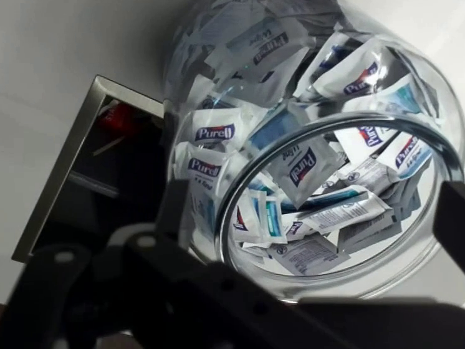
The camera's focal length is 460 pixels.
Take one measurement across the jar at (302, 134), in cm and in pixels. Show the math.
Actual size ~ 20.2 cm
Edge pixels: (171, 141), (464, 126)
Size in the image = sqrt((464 - 171)**2 + (141 - 126)**2) = 293 px
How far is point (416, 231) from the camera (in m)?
0.333
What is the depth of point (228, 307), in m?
0.085
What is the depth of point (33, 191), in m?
0.539
